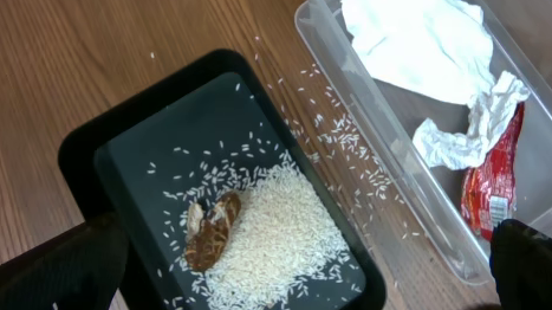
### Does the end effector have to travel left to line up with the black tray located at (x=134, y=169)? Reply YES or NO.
YES

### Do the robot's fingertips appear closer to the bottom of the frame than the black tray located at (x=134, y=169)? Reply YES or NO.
YES

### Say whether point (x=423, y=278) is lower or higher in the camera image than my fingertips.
lower

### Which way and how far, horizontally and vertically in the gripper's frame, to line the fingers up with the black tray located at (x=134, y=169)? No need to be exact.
left: 17 centimetres; down: 15 centimetres

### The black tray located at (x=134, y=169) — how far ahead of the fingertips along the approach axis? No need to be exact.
about 23 centimetres

